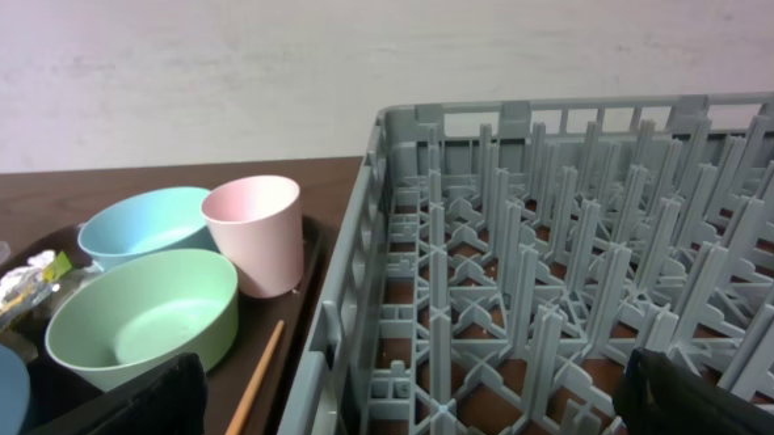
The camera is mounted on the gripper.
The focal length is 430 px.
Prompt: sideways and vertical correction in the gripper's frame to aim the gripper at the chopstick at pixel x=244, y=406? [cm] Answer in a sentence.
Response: The in-plane displacement from the gripper axis to the chopstick at pixel x=244, y=406 amounts to 10.1 cm to the left and 13.7 cm down.

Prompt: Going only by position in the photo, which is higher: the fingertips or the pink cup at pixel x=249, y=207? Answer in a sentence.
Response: The pink cup at pixel x=249, y=207 is higher in the photo.

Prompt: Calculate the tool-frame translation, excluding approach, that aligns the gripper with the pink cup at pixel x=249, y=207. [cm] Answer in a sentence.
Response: The sideways and vertical offset from the gripper's axis to the pink cup at pixel x=249, y=207 is 13.4 cm to the left and 5.8 cm down.

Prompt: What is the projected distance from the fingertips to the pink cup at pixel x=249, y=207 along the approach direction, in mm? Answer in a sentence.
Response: In the pointing direction, the distance still to close between the jaws and the pink cup at pixel x=249, y=207 is 265 mm.

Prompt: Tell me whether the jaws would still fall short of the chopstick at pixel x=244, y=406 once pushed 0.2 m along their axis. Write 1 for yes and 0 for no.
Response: 0

